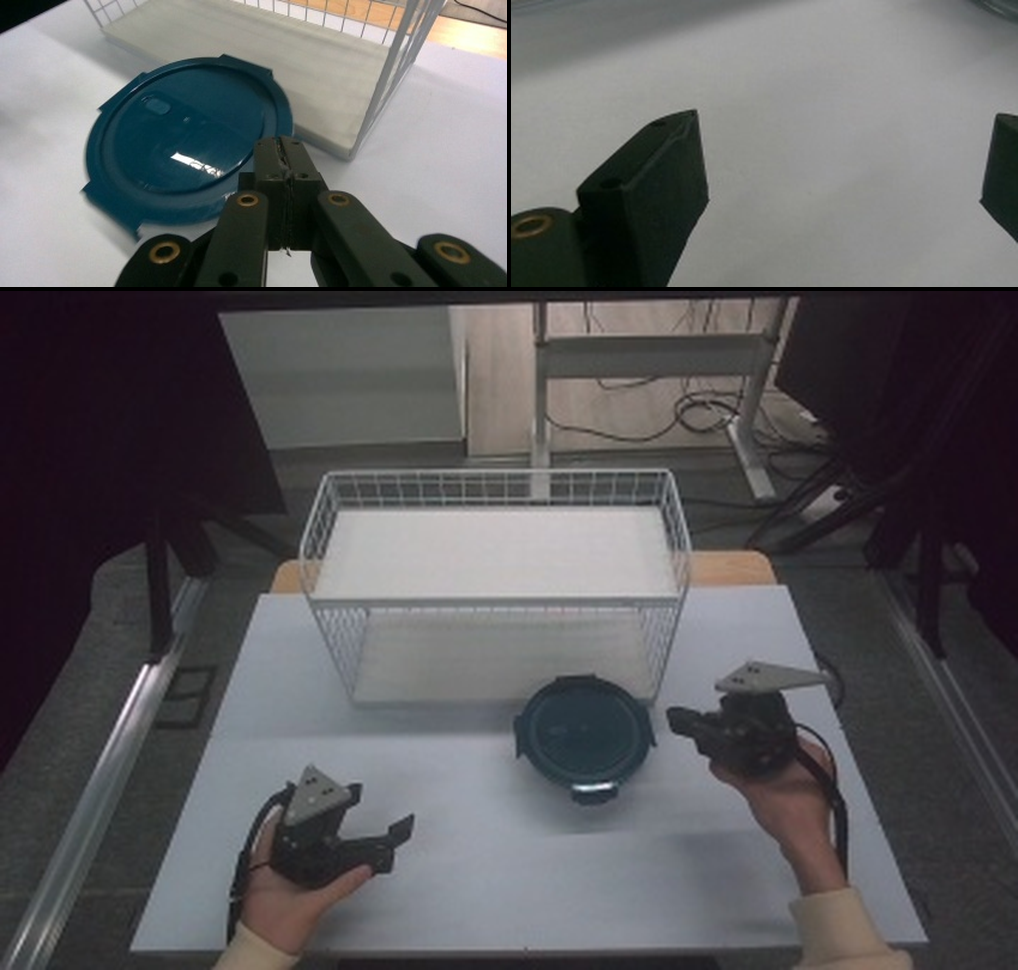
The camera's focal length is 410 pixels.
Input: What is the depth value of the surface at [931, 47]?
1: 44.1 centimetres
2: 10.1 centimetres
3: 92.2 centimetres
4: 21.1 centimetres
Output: 4
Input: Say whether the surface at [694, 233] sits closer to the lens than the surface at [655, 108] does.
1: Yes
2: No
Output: 1
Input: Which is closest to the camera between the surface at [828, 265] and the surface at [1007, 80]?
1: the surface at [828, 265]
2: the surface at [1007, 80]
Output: 1
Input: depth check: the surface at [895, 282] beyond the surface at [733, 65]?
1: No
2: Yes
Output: 1
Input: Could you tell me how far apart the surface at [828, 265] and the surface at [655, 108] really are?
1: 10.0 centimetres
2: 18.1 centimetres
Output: 1
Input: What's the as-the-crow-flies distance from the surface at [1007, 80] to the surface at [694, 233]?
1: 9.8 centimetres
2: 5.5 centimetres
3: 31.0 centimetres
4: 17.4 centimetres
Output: 4
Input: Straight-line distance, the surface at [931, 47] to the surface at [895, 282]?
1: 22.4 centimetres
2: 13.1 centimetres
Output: 2
